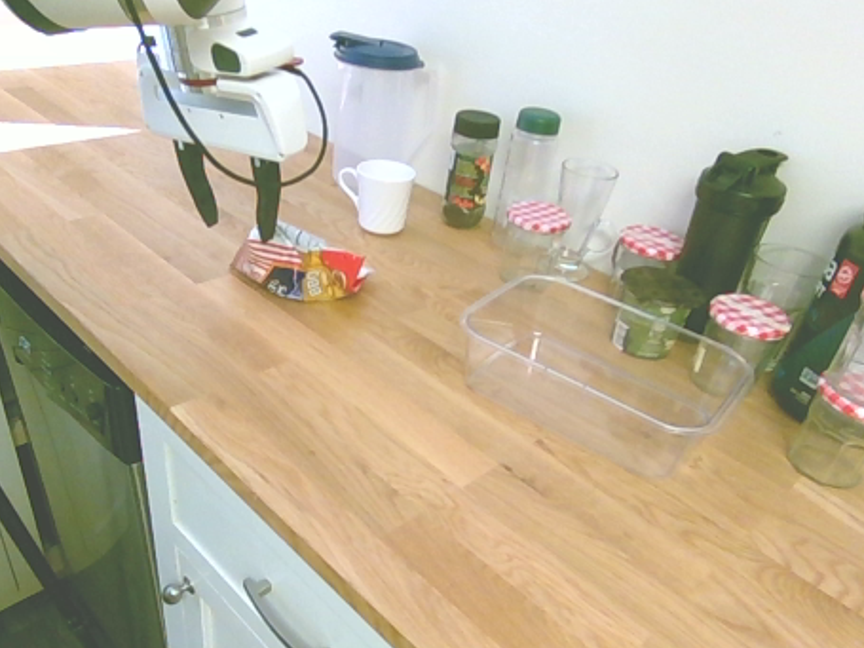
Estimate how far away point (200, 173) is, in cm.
79.9
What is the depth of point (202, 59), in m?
0.666
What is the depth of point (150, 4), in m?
0.569
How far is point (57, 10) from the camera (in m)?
0.580
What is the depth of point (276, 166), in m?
0.746
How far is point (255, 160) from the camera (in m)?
0.732
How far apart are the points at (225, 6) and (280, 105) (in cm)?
9.3
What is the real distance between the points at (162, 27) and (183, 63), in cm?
3.3
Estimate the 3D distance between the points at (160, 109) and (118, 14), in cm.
18.2
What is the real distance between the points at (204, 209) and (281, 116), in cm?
18.2
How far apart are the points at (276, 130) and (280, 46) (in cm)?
7.1
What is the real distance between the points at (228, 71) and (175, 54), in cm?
5.6
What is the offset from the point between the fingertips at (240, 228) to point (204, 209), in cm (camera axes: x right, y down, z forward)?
-4.0, -2.1, 0.2
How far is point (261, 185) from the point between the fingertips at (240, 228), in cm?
8.4
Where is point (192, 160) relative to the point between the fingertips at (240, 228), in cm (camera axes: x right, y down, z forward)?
-4.4, -6.4, -3.2
